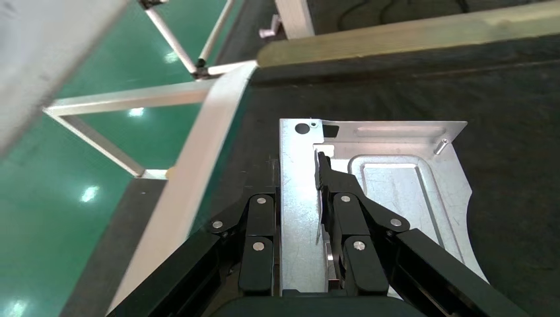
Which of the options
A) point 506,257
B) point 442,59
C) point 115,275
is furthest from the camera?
point 115,275

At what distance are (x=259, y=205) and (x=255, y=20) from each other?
1206 mm

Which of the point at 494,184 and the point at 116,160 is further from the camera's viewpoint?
the point at 116,160

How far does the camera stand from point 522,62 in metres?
0.212

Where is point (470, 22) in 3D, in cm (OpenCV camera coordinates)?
(16.6, -12.3, 24.9)

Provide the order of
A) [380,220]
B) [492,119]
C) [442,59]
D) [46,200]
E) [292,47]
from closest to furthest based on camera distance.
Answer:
[380,220] < [492,119] < [442,59] < [292,47] < [46,200]

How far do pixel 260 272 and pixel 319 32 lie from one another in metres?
1.047

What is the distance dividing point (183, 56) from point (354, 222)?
3.177ft

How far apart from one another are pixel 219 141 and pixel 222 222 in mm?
202

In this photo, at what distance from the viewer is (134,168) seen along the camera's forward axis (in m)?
0.871

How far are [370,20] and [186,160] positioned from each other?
87.7 cm

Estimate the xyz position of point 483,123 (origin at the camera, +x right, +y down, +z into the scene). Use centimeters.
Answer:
(14.0, -2.7, 19.6)

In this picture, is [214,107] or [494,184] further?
[214,107]

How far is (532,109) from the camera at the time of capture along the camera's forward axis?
0.191 m

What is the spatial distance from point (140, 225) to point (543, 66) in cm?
84.1

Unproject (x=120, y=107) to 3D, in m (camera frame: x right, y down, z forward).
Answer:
(-0.320, -0.110, 0.572)

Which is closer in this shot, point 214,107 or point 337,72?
point 337,72

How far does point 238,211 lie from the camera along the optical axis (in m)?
0.117

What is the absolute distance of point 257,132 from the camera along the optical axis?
261 millimetres

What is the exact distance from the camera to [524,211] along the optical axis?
16.1cm

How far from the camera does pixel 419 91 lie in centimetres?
22.8

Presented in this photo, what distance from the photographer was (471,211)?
0.558 feet

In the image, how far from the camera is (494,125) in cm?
19.3
